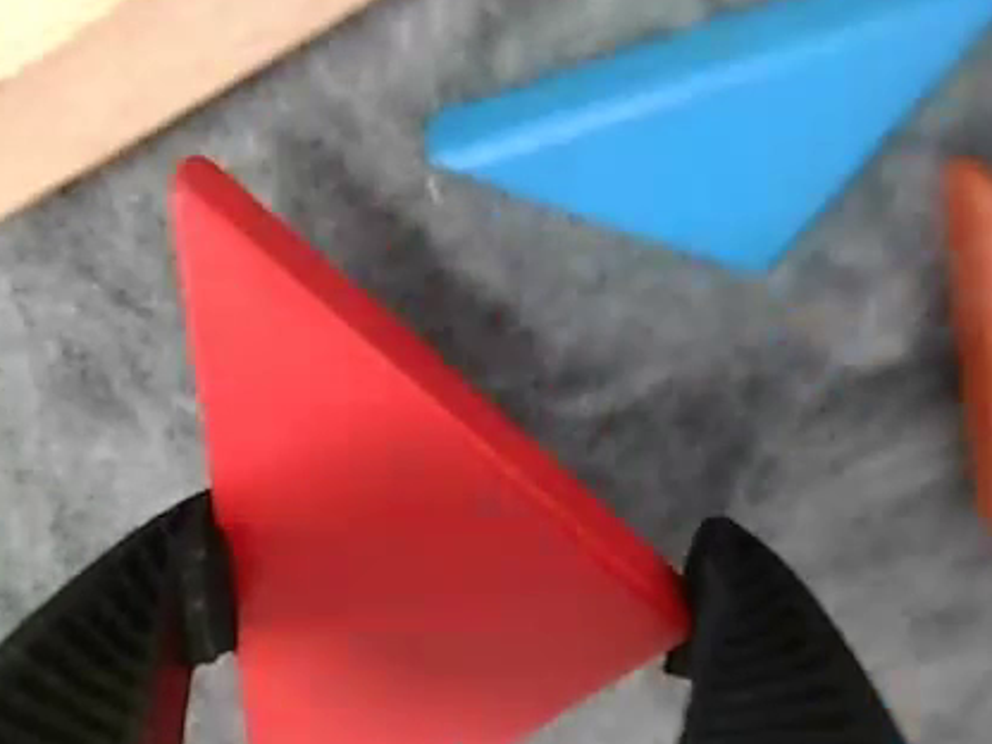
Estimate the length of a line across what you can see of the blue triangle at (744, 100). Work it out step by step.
Actual size: about 2.2 cm
Endpoints: (717, 16), (792, 243)
Size in pixels = sqrt((792 - 717)^2 + (243 - 16)^2) = 239 px
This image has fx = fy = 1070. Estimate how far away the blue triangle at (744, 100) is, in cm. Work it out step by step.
Distance = focal length * actual size / size in pixels = 1070 * 2.2 / 239 = 9.8 cm
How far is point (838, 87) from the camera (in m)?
0.09
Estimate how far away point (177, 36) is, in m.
0.09
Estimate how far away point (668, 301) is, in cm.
11.3
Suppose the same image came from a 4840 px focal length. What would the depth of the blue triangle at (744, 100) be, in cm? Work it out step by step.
Distance = focal length * actual size / size in pixels = 4840 * 2.2 / 239 = 44.6 cm
